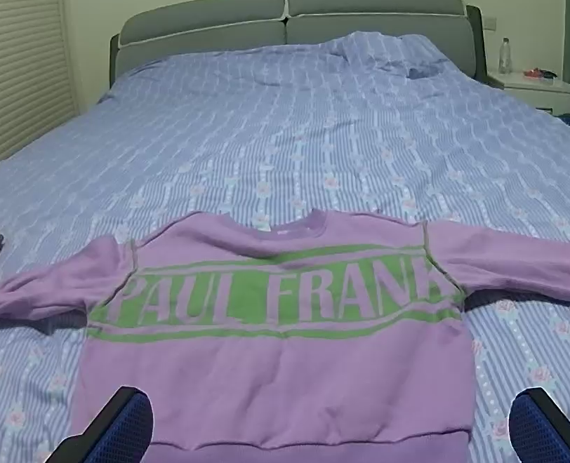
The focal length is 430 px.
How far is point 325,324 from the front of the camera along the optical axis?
1.258ft

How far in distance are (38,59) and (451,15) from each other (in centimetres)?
214.4

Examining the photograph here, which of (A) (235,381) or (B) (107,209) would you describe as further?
(B) (107,209)

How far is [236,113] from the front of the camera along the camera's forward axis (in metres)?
0.996

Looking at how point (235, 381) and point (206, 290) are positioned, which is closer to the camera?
point (235, 381)

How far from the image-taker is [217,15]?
1.854 metres

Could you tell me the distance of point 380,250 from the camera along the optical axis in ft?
1.485

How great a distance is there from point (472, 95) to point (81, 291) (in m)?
1.005

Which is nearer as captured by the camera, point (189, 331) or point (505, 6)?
point (189, 331)

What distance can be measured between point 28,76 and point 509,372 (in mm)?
2411

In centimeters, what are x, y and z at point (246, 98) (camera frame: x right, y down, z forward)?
(-10.8, -35.5, 111.3)

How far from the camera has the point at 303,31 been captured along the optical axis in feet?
5.979

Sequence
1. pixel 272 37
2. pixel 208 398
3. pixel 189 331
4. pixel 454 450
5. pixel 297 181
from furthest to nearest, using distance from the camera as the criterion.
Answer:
pixel 272 37 → pixel 297 181 → pixel 189 331 → pixel 208 398 → pixel 454 450

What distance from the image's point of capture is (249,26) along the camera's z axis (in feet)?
6.046

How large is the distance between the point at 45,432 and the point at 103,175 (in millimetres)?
580

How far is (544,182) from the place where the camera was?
55.8 centimetres

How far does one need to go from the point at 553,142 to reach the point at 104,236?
78.8cm

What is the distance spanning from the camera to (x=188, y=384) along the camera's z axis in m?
0.332

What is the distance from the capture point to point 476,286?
1.246ft

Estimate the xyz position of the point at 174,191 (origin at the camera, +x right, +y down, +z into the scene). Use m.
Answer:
(-0.173, -0.063, 0.658)

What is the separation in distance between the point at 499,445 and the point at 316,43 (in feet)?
6.107

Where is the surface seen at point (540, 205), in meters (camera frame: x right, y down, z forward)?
(0.337, -0.037, 0.500)

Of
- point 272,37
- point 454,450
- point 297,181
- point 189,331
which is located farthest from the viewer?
point 272,37
